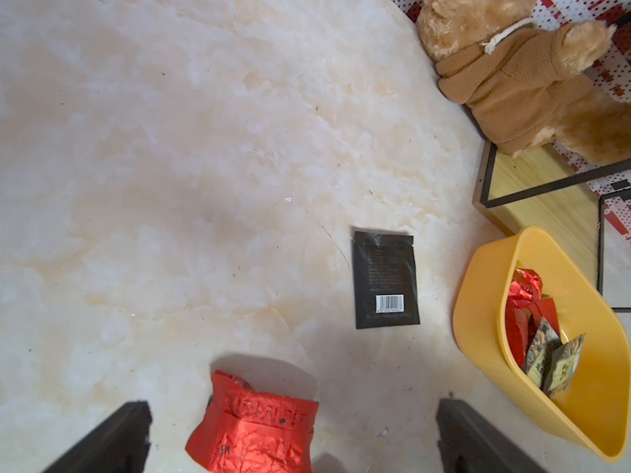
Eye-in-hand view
<question>Lateral offset direction of the barcode relative to the TCP: left or right?</question>
<answer>right</answer>
<question>How far from the camera would you say the barcode is (mm)?</question>
<answer>roughly 312 mm</answer>
